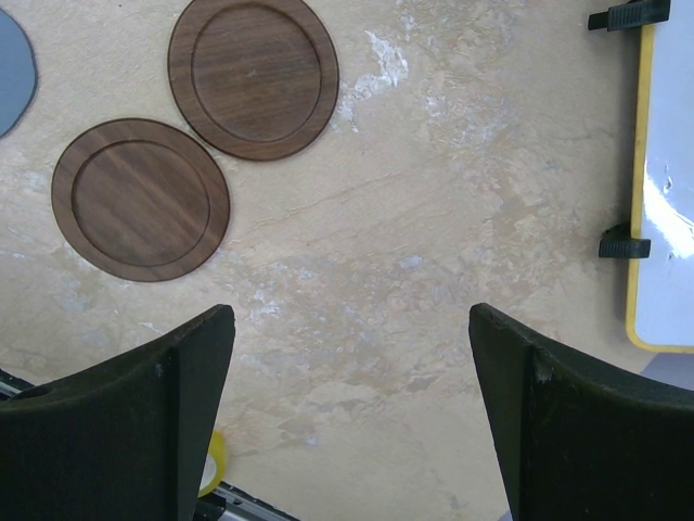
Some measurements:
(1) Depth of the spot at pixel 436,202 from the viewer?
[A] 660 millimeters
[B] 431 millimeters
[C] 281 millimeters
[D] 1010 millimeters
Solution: C
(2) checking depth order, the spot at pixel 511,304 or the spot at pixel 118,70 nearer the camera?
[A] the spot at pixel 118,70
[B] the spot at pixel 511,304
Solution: A
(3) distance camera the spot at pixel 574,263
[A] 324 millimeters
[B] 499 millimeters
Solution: A
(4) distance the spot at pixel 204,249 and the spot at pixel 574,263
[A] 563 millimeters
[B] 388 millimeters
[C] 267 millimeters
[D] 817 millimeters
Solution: C
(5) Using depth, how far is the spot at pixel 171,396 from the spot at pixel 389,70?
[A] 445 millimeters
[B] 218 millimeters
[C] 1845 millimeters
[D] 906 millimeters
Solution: B
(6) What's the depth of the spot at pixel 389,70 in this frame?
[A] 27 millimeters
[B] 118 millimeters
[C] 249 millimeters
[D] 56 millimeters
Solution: C
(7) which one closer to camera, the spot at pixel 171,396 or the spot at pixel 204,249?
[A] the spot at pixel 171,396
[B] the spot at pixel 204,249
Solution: A
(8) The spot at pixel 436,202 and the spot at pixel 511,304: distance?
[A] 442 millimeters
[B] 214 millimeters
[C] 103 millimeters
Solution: C
